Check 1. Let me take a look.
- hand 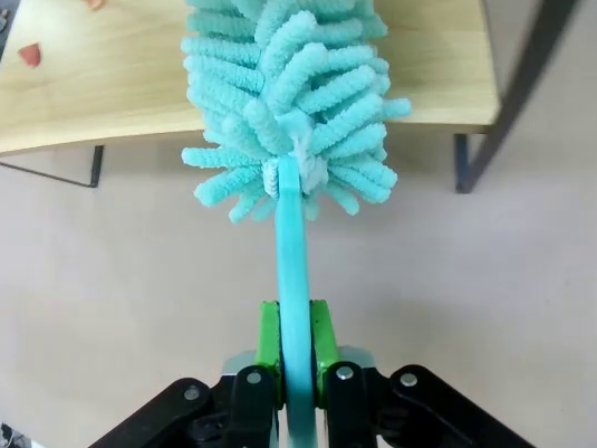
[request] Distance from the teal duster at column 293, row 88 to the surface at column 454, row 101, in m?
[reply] 0.090 m
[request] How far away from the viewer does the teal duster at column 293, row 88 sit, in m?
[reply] 0.128 m
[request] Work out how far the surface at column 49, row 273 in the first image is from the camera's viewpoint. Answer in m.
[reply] 0.442 m
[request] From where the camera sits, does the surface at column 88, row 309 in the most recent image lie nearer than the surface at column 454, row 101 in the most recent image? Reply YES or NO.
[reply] NO
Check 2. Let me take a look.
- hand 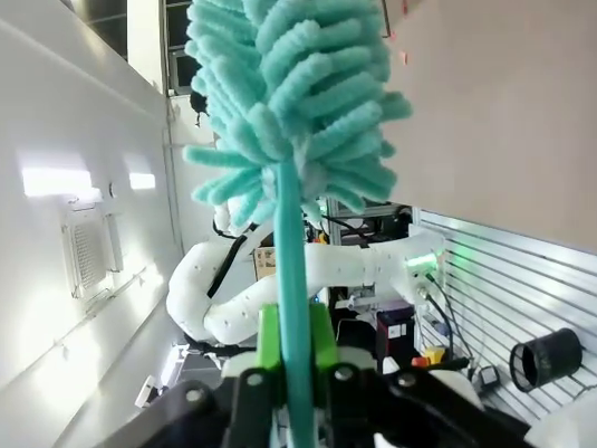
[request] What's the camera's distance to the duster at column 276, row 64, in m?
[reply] 0.118 m
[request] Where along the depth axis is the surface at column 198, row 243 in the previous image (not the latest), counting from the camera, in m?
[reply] 0.385 m
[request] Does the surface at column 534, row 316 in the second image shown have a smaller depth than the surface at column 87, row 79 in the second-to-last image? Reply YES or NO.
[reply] NO
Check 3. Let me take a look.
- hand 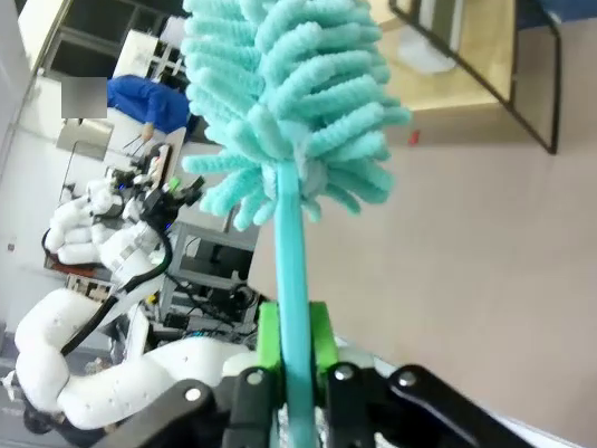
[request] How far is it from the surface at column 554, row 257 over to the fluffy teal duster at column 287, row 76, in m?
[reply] 0.489 m
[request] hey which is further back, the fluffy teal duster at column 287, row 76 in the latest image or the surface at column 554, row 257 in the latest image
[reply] the surface at column 554, row 257 in the latest image
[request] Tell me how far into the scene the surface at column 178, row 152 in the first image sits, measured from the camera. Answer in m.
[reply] 0.401 m
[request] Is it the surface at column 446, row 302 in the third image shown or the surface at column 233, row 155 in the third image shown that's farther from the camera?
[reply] the surface at column 446, row 302 in the third image shown
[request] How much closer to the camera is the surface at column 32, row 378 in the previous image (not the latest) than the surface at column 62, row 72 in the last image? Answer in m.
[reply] 3.055 m
